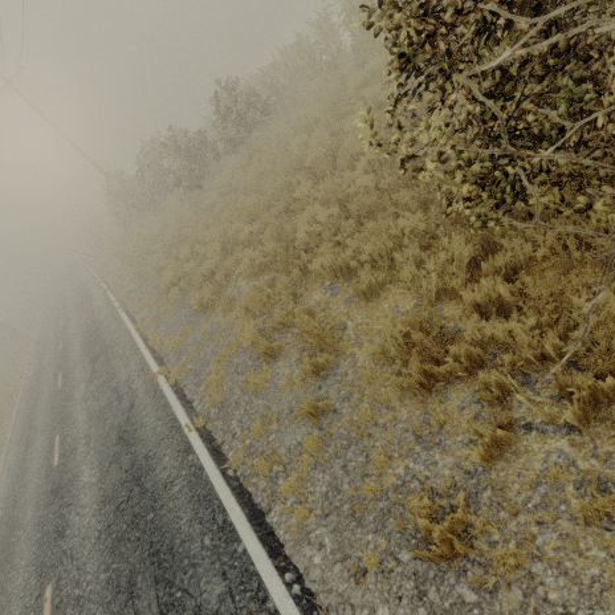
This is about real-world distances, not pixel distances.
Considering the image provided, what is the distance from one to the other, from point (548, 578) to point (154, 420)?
7.02 metres

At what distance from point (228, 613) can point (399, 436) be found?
2579 mm

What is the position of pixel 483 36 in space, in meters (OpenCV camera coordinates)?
(0.99, -1.55, 2.71)

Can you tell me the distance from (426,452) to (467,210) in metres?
2.49

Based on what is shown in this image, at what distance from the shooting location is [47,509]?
869 centimetres

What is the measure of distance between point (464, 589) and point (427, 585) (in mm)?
300

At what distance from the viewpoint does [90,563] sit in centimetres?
621

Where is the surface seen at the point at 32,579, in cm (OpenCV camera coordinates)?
(-518, 513, 711)

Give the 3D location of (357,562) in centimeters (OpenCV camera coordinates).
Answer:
(46, 241, 389)

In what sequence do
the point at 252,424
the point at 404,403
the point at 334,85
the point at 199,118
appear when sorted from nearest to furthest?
1. the point at 404,403
2. the point at 252,424
3. the point at 334,85
4. the point at 199,118

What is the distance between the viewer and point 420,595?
3394 mm

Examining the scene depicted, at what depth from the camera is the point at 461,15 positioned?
2.67 meters

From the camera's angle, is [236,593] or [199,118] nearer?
[236,593]

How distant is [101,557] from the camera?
242 inches

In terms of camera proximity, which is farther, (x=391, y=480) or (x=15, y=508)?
(x=15, y=508)

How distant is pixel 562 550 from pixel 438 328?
227cm

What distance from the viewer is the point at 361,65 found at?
14697mm

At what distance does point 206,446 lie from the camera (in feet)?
21.3

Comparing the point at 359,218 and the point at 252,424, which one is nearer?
the point at 252,424

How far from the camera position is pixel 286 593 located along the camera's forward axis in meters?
3.95

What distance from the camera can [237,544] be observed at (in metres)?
4.72

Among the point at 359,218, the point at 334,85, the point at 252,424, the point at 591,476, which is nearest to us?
the point at 591,476
